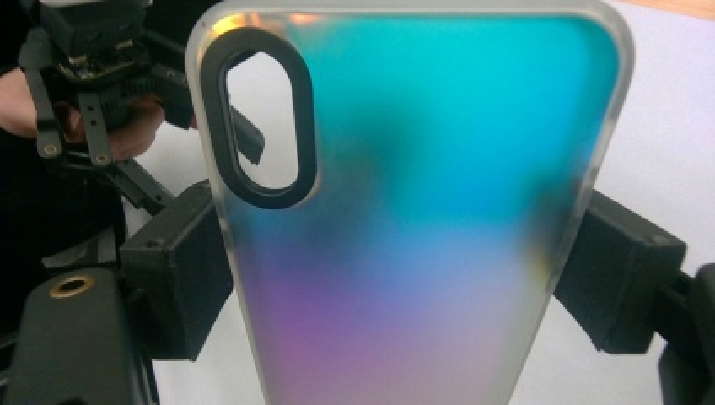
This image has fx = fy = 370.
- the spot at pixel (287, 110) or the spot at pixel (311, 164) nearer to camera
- The spot at pixel (311, 164) is closer to the camera.
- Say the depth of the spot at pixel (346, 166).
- Looks like 2.8in.
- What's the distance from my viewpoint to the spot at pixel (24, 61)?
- 7.6in, roughly.
